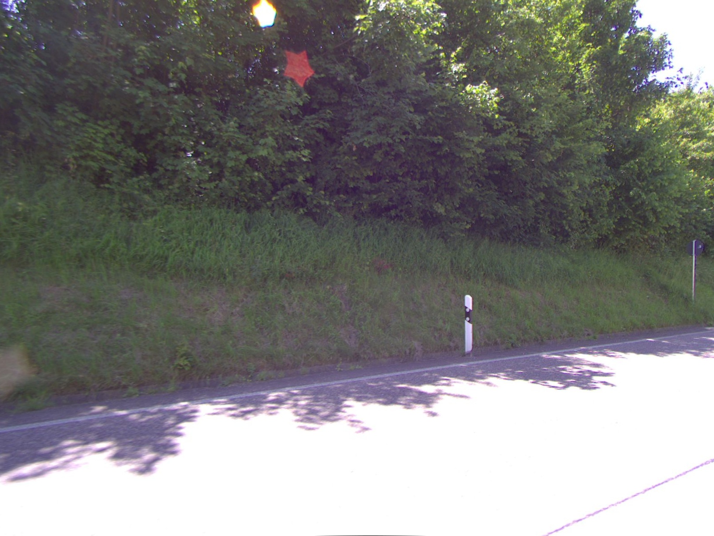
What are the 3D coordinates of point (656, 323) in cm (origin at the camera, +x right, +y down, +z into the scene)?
(939, 168, 1342)

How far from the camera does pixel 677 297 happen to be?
15.4 meters

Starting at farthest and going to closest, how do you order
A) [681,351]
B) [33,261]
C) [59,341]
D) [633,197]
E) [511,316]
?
[633,197] > [511,316] > [681,351] > [33,261] > [59,341]

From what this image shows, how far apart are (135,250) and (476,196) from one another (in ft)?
27.8

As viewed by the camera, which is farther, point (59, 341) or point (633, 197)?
point (633, 197)

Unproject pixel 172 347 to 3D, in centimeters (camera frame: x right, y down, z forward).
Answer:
(-253, 105, 616)

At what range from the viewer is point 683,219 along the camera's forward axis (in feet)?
63.8

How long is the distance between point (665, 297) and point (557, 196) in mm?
5912

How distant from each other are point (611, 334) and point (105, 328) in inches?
422

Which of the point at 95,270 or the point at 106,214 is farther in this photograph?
the point at 106,214

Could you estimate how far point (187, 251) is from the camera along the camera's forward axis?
758cm

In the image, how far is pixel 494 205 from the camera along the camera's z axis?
40.6 ft

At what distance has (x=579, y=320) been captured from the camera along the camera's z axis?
11.4 metres

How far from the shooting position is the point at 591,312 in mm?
11997

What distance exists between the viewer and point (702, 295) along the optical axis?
662 inches

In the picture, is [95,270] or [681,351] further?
[681,351]

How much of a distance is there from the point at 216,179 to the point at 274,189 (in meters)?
1.29

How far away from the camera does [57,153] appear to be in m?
8.11

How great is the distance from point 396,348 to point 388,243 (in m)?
3.08

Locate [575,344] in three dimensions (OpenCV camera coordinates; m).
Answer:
(4.62, 1.54, 9.10)

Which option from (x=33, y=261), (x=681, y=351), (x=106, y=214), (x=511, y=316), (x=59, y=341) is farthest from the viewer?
(x=511, y=316)

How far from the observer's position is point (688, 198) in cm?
2201

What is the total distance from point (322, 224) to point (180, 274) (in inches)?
138
